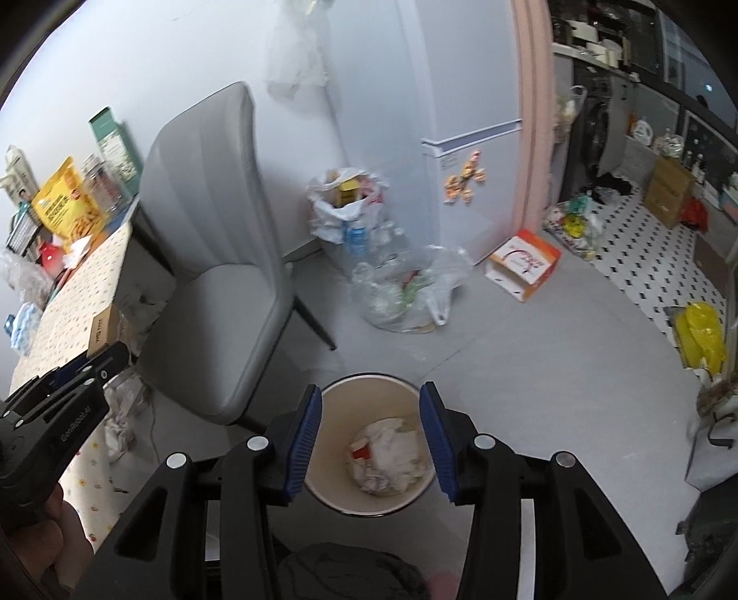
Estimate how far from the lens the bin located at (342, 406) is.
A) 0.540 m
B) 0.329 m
A)
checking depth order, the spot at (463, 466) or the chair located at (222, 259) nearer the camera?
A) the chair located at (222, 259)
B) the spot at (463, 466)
B)
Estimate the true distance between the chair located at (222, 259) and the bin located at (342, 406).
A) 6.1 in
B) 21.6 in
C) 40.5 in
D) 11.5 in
B)
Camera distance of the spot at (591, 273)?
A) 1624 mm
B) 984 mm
B)
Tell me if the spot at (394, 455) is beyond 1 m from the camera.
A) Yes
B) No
B)
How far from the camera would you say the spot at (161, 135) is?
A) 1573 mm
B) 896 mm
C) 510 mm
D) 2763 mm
C)
